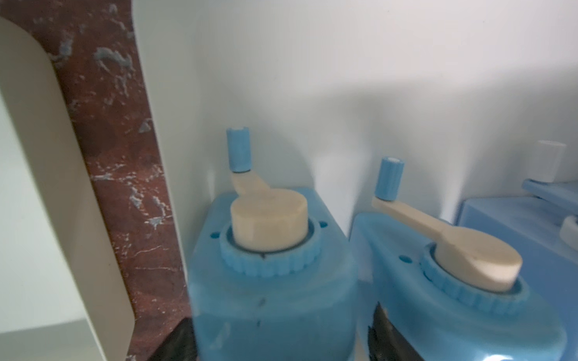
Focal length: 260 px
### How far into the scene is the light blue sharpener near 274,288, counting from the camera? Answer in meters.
0.073 m

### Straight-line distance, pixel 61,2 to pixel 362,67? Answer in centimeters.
13.9 cm

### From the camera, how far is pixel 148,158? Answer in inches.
5.3 in

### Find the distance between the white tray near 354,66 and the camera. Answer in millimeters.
132 mm

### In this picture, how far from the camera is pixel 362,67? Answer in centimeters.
13.3 cm

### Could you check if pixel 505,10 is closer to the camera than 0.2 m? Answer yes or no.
Yes

